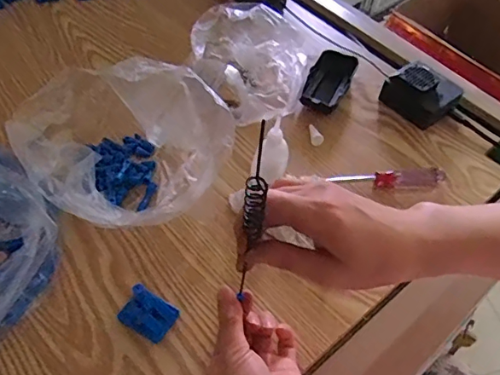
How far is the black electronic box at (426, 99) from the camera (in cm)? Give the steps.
Opposite edges: (389, 76), (446, 115)
Real size ~ 8.8 cm
Size in the image = sqrt((446 - 389)**2 + (115 - 76)**2) = 69 px
Focal length ~ 490 px
Depth = focal length * real size / size in the image = 490 * 8.8 / 69 = 62.5 cm
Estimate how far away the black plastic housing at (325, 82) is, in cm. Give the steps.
Opposite edges: (339, 52), (317, 110)
Real size ~ 8.0 cm
Size in the image = sqrt((339 - 317)**2 + (110 - 52)**2) = 62 px
Depth = focal length * real size / size in the image = 490 * 8.0 / 62 = 63.2 cm
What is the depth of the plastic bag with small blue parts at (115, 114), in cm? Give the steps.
Opposite edges: (7, 135), (235, 135)
Real size ~ 22.4 cm
Size in the image = 235 - 7 = 228 px
Depth = focal length * real size / size in the image = 490 * 22.4 / 228 = 48.1 cm
